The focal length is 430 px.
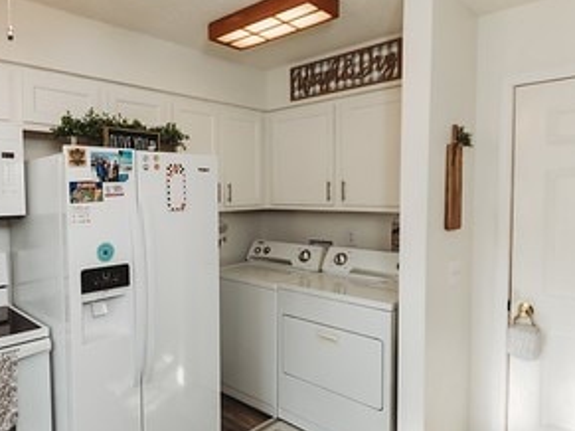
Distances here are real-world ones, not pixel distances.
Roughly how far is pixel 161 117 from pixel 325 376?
1829 millimetres

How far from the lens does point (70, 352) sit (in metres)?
1.65

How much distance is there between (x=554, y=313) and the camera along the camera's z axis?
2.45 m

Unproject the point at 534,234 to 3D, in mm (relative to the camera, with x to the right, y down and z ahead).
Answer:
(1223, 95, 2469)

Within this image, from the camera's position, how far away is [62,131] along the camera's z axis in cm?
189

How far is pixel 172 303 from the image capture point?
6.65 ft

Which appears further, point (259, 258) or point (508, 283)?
point (259, 258)

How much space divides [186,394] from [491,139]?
209 cm

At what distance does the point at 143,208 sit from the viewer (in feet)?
6.14

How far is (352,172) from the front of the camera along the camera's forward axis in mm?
2910

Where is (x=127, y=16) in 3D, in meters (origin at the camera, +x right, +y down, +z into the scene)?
(-0.88, -1.07, 2.19)

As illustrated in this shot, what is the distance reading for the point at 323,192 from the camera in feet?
10.0

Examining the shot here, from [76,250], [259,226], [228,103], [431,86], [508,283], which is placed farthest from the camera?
[259,226]

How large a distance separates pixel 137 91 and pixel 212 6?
2.17 ft

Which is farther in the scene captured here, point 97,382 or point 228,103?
point 228,103

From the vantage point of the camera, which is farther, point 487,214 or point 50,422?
point 487,214

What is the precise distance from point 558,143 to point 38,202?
253cm

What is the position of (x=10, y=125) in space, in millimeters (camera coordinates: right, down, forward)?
(-1344, -435, 1864)

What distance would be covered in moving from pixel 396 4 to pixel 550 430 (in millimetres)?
2315

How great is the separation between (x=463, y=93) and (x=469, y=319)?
1.23 meters

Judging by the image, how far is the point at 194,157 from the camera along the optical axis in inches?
81.9

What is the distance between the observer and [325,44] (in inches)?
112

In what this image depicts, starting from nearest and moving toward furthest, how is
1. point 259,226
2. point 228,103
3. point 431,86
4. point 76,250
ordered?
point 76,250, point 431,86, point 228,103, point 259,226
